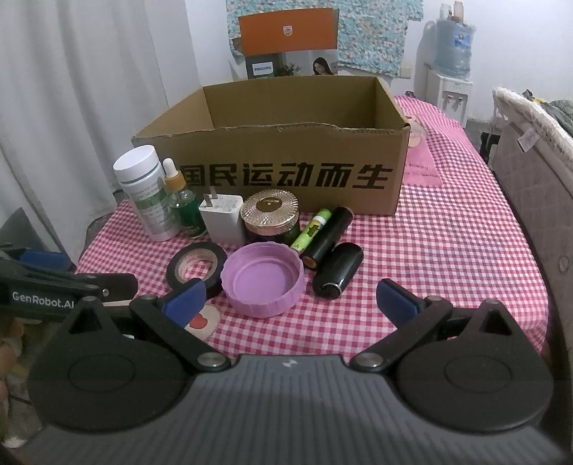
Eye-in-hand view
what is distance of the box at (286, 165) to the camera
266mm
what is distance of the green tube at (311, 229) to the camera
271mm
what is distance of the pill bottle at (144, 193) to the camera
250mm
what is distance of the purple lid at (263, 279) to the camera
245mm
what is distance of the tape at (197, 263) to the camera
267mm
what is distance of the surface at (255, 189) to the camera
294mm
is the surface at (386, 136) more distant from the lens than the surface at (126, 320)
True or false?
true
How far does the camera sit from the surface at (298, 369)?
52mm
